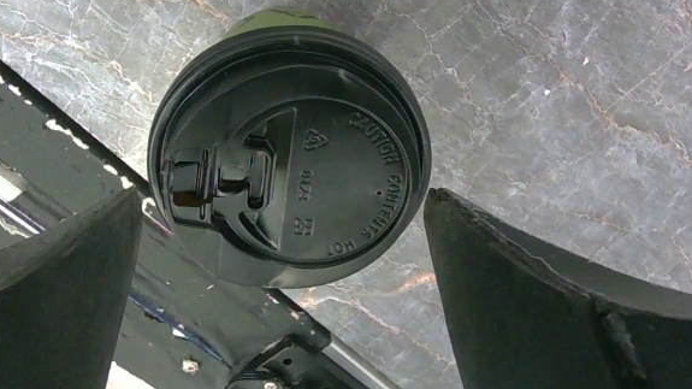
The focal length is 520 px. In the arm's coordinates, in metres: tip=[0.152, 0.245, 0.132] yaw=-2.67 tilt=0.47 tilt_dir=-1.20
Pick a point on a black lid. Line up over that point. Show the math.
Black lid: at (288, 140)
Spot straight below the gripper: (280, 181)
Error right in the picture ≈ 0.001 m
Error up in the picture ≈ 0.014 m
Picture right, in the arm's axes = (cos(yaw), sin(yaw)) = (cos(-2.67), sin(-2.67)) = (-0.891, -0.454)
Picture up, in the arm's axes = (-sin(yaw), cos(yaw)) = (0.454, -0.891)
Move = error right × picture right + error up × picture up = 0.001 × (-0.891, -0.454) + 0.014 × (0.454, -0.891) = (0.005, -0.013) m
Target = tip + move = (0.152, 0.245) + (0.005, -0.013) = (0.157, 0.232) m
Length of the move = √(0.005² + (-0.013)²) = 0.014 m
Lined up to begin with (within 0.02 m)? 0.014 < 0.02, so yes
